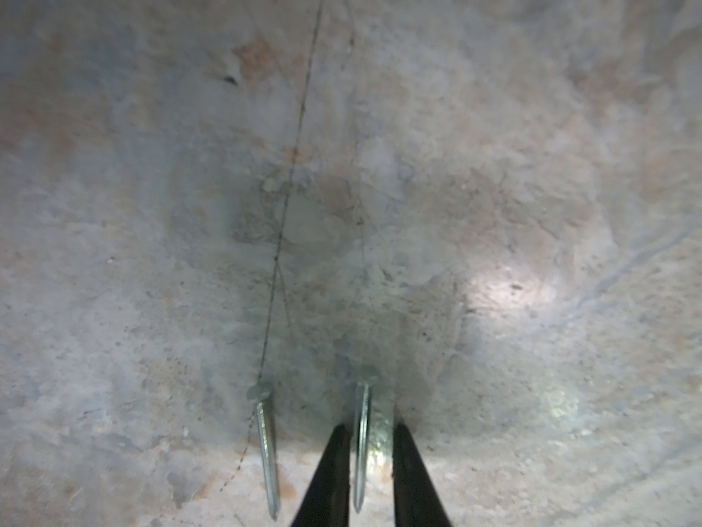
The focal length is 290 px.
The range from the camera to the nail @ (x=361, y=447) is 95 mm.
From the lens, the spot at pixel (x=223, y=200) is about 75 mm away.
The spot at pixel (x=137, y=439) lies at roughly 107 mm from the camera.
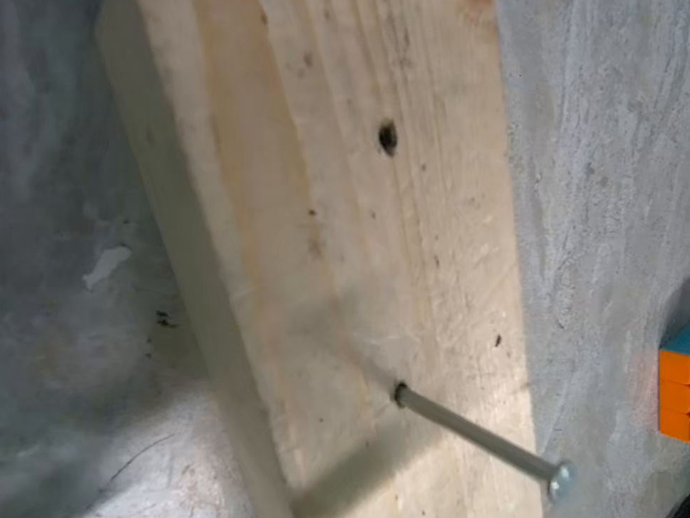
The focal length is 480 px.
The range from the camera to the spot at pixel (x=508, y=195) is 118 mm.
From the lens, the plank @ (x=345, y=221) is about 94 mm away.
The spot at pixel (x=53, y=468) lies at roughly 105 mm from the camera.
